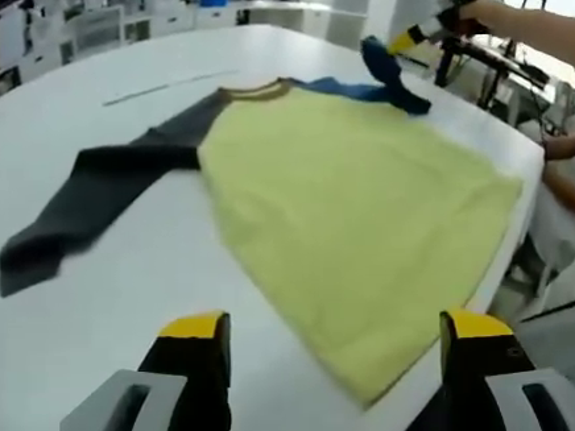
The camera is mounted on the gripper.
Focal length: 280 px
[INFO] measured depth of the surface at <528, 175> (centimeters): 33
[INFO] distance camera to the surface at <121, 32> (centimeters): 151
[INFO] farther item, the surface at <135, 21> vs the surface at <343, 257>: surface at <135, 21>
